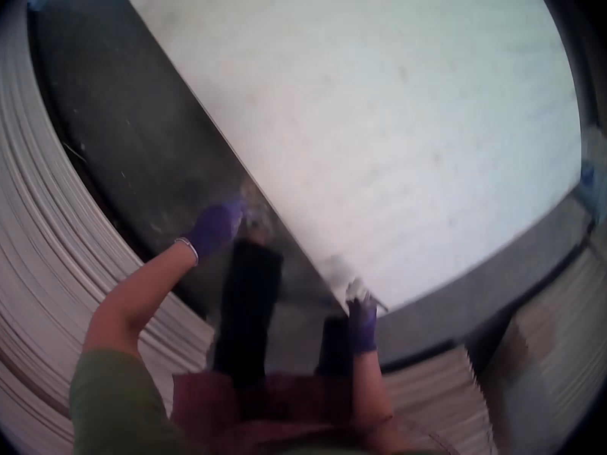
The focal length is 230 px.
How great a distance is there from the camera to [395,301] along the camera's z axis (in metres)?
0.661

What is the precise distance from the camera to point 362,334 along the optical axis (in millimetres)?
467

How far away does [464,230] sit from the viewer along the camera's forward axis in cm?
54.3

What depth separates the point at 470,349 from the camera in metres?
1.173

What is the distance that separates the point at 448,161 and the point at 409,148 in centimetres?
11.3

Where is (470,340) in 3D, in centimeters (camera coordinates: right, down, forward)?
(119.0, 79.6, 118.6)

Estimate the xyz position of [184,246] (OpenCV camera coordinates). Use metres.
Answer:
(-0.209, 0.035, 0.371)

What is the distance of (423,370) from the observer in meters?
1.162

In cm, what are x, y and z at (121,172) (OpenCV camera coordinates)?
(-73.2, -21.9, 71.5)

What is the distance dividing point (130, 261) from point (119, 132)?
0.502 m

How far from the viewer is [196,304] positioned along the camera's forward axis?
102.7 centimetres

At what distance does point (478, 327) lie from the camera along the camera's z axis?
1.172 meters

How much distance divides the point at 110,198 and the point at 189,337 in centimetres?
69.4

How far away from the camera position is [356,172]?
464mm

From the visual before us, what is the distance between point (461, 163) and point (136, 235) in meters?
1.208

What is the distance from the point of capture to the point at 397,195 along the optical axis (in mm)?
489
